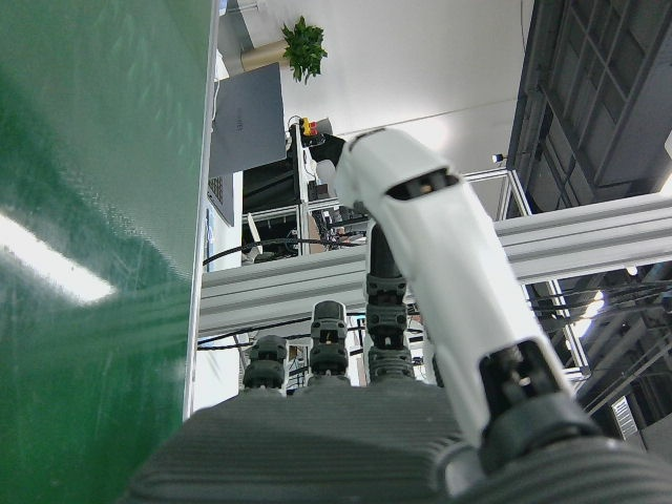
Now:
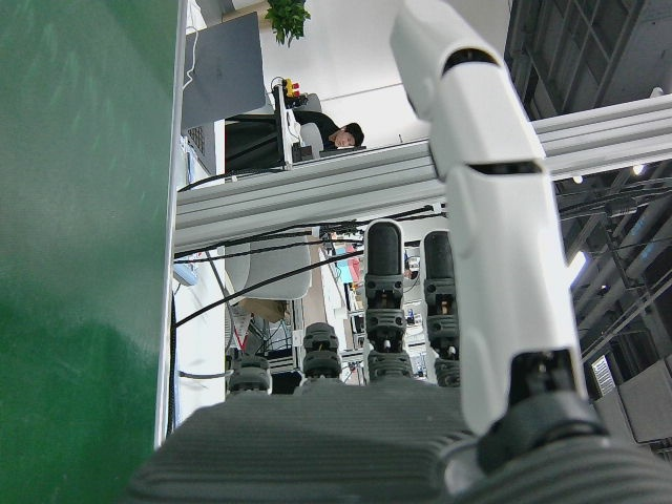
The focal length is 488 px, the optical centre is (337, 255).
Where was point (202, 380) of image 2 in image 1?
hidden
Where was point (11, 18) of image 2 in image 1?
[24, 162]
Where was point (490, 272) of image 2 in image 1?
moved
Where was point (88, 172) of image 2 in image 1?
[106, 313]
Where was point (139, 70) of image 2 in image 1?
[164, 172]
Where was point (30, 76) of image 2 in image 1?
[45, 224]
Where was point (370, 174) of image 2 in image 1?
hidden
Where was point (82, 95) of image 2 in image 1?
[102, 224]
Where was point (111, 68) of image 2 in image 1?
[135, 180]
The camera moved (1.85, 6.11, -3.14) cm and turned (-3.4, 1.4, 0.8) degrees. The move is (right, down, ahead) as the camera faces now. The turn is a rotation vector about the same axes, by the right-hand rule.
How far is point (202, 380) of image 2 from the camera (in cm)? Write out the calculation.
Match in image 1: hidden, so can't triangulate
Estimated depth: about 106.0 cm
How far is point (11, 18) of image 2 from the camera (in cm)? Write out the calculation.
Match in image 1: (24, 162)
Lens distortion: small
With the camera's turn undone = (24, 162) rotated by (3.4, -1.4, -0.8) degrees = (1, 134)
Disparity in y = 134 - 18 = 116 px
Pixels from centre = 134 - 255 = -121 px
Depth = (focal length * move down - pixels from centre * move ahead) / disparity = (488 * 6.11 - (-121) * (-3.14)) / 116 = (2981.68 - 379.94) / 116 = 2601.74 / 116 = 22.4 cm
